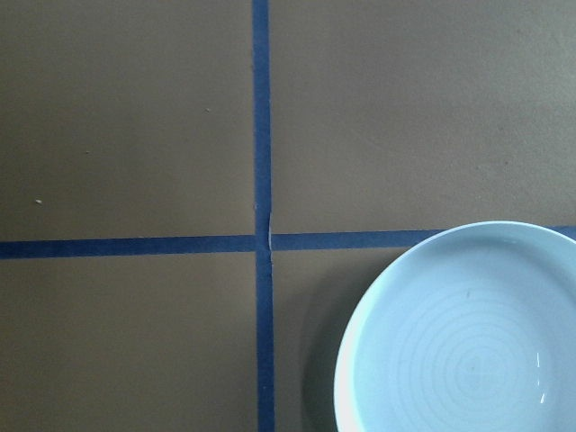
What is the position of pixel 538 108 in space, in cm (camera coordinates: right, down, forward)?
(15.7, -7.2, 26.5)

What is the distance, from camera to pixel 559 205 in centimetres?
26.5

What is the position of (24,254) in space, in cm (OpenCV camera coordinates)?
(-15.2, 1.8, 24.5)

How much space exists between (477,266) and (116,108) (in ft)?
0.764

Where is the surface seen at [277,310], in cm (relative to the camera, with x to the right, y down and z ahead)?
(-0.6, 5.2, 25.4)

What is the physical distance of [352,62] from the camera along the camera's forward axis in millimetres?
258

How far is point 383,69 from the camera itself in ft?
0.850

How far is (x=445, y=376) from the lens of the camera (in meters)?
0.255

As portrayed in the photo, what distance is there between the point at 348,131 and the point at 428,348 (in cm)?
13.9

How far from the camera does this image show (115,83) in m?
0.249

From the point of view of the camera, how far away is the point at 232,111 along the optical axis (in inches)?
9.98

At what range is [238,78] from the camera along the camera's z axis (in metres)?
0.254

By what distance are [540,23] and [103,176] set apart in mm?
285

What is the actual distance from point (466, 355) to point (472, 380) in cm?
1.5

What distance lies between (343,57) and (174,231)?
0.481 feet

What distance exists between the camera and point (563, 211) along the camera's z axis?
0.871ft

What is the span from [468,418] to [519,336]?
0.192ft

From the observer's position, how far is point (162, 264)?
0.821 ft
